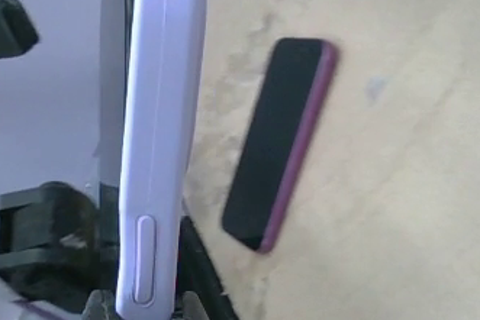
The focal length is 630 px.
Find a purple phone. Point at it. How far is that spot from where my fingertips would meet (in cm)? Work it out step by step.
Where the fingertips would meet: at (148, 302), depth ≈ 15.0 cm
Purple phone: at (286, 107), depth ≈ 42.6 cm
Ahead = object depth − fingertip depth = 42.6 − 15.0 = 27.6 cm
Right of the fingertips ≈ 9.0 cm
Down from the fingertips ≈ -10.3 cm
Straight-line distance = √(ahead² + right² + down²) = √(27.6² + 9.0² + (-10.3)²) = 30.8 cm
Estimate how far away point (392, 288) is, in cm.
32.4
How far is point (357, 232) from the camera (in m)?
0.35
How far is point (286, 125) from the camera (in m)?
0.42
